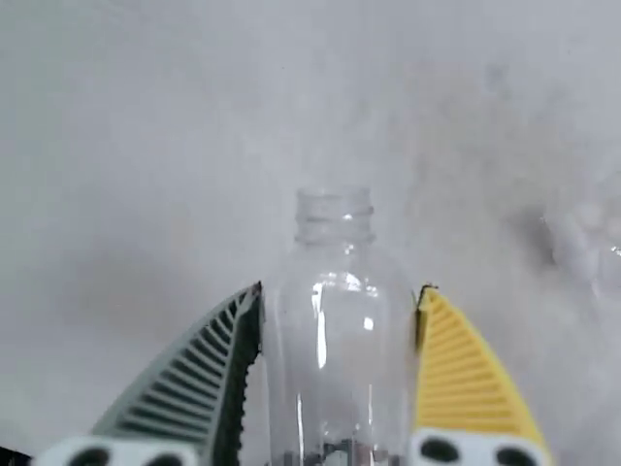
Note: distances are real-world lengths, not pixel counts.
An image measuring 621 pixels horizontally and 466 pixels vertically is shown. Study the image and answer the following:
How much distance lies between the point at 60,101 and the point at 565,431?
0.355 m

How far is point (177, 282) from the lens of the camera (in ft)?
0.849

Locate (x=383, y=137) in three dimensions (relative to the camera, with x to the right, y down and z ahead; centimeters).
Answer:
(3.9, -5.2, 23.8)

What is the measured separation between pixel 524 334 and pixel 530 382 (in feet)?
0.103

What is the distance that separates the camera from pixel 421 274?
0.828 feet

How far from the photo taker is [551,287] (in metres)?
0.252

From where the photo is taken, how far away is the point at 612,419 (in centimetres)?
26.9

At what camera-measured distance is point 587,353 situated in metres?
0.259

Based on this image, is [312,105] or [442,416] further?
[312,105]

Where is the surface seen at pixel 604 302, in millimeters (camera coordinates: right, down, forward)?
(168, 39, 253)

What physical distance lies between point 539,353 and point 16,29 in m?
0.347

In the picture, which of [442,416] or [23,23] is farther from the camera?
[23,23]

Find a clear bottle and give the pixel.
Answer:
(335,330)

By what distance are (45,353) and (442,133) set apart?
0.270 metres

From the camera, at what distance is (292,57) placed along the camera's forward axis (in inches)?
9.13

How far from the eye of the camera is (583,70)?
0.750ft

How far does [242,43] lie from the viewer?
23.2 centimetres

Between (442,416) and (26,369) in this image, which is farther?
(26,369)
